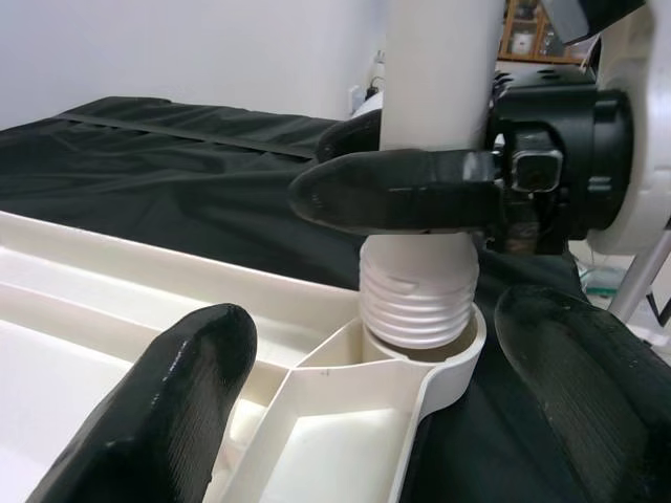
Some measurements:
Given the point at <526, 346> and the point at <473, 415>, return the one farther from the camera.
point at <473, 415>
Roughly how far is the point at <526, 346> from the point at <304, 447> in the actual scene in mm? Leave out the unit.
120
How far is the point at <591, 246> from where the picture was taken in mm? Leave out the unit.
144
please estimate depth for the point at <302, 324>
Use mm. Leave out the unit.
229
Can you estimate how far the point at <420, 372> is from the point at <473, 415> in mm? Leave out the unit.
49
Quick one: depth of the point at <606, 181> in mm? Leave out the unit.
124
